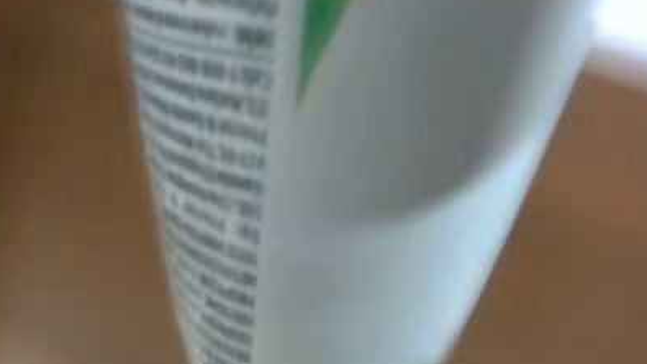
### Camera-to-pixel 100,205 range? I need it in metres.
0.458 m

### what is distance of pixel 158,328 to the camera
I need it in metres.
0.421 m

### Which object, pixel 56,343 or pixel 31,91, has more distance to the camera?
pixel 31,91

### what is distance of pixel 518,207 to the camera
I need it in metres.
0.437 m

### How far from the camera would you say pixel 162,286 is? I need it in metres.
0.432 m

